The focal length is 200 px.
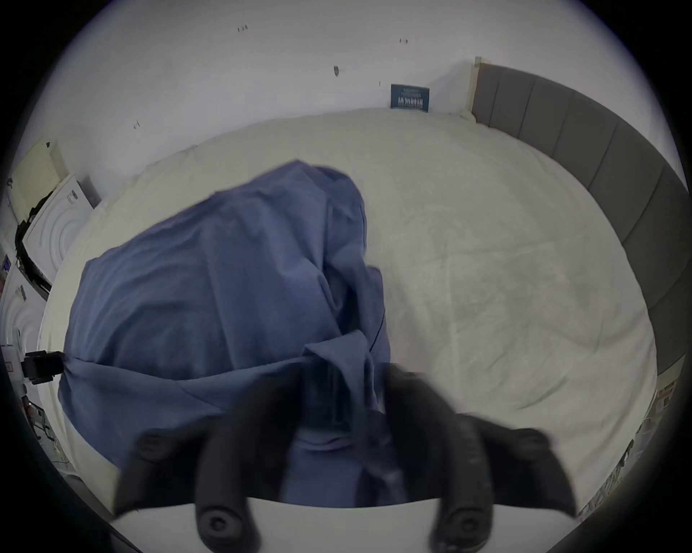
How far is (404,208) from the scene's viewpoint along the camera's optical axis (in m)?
0.212

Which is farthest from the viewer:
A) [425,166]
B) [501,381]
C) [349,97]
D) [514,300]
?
[349,97]

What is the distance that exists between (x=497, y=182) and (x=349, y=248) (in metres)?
0.292

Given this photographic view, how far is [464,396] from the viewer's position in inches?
4.35

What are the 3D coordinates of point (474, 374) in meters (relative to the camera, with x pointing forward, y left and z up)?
(0.118, -0.092, -0.070)

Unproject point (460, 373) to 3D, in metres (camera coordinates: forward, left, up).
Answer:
(0.120, -0.080, -0.068)

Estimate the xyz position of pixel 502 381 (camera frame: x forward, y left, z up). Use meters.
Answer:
(0.111, -0.117, -0.079)

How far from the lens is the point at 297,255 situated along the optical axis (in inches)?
6.08

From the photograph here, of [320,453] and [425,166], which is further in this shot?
[425,166]

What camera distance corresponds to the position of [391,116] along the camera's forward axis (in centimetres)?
51.5

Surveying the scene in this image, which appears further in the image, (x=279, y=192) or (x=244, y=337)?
(x=279, y=192)

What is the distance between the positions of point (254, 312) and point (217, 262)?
0.069 metres

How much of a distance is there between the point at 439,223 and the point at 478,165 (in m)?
0.219

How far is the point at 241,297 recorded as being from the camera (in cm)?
14.3

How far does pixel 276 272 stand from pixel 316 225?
52 mm

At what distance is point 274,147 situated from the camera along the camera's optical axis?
0.358m

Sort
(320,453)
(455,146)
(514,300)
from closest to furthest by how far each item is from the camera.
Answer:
(320,453) → (514,300) → (455,146)

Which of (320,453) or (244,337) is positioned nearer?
(320,453)

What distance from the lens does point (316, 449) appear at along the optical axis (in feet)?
0.289

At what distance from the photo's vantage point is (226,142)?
1.555ft

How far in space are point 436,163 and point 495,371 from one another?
302 mm

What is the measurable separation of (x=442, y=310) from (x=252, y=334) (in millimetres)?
142

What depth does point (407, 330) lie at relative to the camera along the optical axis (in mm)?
140
